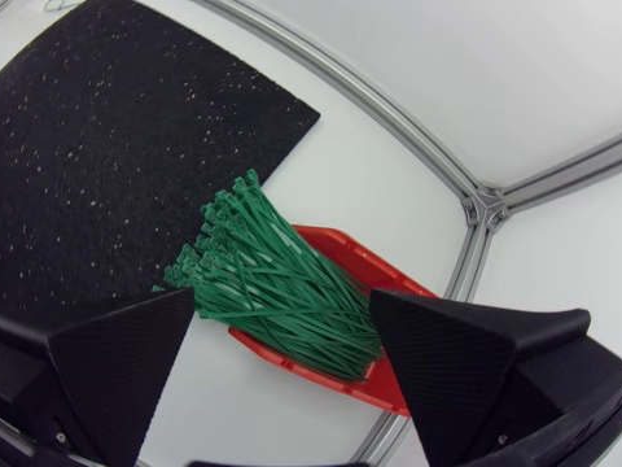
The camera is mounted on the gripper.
[request] What is the distance between the camera and the spot at (241, 267)? Reply in plain English.
[reply] Roughly 28.8 centimetres from the viewpoint.
[request] Camera distance of the spot at (454, 116)? Reply in plain English.
[reply] 44.1 centimetres.
[request] Tell me the distance from the camera to the spot at (507, 260). Reply in plain English.
[reply] Around 42.2 centimetres.
[request] Less than 3.3 centimetres from the camera: is that where the spot at (119, 387) is? Answer yes or no.
[reply] no
[request] Looking at this photo, what's the depth of the spot at (57, 69)? Reply in plain English.
[reply] Approximately 30.9 centimetres.
[request] Which sits closer to the camera, the spot at (426, 77) or the spot at (231, 370), in this frame? Reply in plain English.
[reply] The spot at (231, 370) is closer to the camera.
[request] Based on this photo, what's the distance between the spot at (426, 77) and the spot at (119, 387)? Reply in plain English.
[reply] My estimate is 52.1 centimetres.
